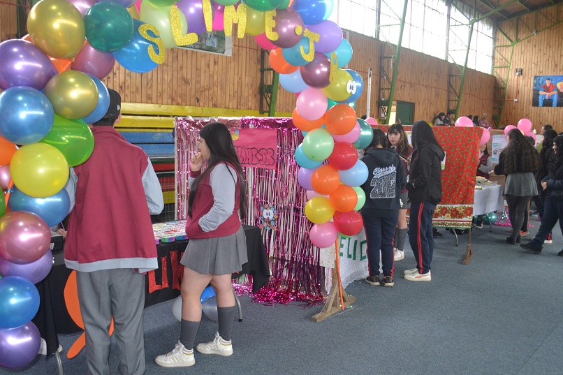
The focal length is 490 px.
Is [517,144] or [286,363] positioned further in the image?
[517,144]

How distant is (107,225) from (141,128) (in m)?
6.22

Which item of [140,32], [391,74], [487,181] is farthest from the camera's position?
[391,74]

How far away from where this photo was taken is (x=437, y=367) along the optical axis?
2804mm

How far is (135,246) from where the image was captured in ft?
7.05

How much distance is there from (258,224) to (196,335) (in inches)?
44.9

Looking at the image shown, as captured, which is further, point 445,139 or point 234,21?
point 445,139

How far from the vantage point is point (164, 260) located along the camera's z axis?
305 cm

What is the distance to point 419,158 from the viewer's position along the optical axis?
4.31 meters

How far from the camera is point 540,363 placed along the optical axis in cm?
288

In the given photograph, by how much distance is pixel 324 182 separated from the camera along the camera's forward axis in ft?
11.1

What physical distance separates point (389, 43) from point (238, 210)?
39.1ft

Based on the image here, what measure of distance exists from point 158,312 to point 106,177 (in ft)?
5.83

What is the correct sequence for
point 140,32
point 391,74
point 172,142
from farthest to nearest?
point 391,74 → point 172,142 → point 140,32

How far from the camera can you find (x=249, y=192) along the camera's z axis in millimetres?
4045

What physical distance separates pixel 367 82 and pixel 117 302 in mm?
11749

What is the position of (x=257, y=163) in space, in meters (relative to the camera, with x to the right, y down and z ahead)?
(-0.19, -0.20, 3.96)

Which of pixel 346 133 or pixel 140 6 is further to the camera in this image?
pixel 346 133

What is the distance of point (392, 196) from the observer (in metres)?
4.01

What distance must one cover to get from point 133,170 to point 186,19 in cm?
81

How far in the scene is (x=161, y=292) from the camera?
3051 millimetres

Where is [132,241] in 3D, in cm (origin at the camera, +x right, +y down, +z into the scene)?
(-65, 24, 215)

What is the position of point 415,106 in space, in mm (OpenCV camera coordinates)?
(4210, -2538, 15393)
